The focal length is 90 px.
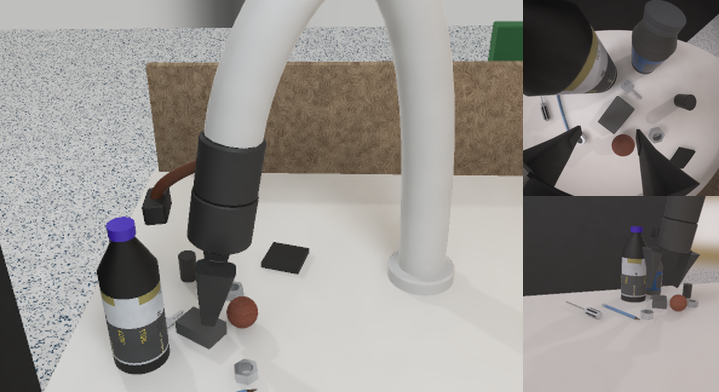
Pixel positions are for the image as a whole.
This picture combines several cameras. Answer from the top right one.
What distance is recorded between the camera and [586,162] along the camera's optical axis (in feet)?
0.587

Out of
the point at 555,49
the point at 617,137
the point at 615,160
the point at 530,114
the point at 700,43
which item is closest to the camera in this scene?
the point at 555,49

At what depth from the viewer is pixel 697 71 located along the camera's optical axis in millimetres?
141

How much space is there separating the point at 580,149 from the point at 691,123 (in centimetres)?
25.1

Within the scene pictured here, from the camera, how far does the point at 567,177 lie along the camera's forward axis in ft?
0.643

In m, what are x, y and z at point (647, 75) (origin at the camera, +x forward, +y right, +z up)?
(0.153, 0.046, 0.039)

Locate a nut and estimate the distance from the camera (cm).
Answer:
(583, 138), 16.0 cm

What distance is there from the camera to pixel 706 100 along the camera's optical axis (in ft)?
0.466

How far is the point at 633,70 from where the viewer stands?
155mm

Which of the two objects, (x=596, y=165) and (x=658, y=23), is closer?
(x=658, y=23)

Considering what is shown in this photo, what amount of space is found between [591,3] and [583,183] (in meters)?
0.795

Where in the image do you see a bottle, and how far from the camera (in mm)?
(551, 51), 26 mm

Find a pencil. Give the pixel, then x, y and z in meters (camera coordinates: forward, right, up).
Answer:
(562, 112), at (0.169, -0.124, -0.031)

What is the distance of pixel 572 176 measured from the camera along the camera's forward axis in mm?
192

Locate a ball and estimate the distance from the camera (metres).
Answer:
[623, 145], 0.128 metres

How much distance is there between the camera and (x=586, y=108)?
0.552 feet

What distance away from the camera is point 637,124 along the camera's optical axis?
0.527ft

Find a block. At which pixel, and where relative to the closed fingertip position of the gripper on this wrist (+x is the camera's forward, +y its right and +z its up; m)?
(616, 115), offset (0.029, 0.010, 0.019)

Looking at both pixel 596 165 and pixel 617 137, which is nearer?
pixel 617 137

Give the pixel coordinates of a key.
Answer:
(629, 88)

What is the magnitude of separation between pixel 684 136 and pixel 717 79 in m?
0.163

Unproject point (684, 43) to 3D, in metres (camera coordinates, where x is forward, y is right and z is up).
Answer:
(0.140, 0.134, 0.115)

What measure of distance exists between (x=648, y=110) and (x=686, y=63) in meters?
0.123
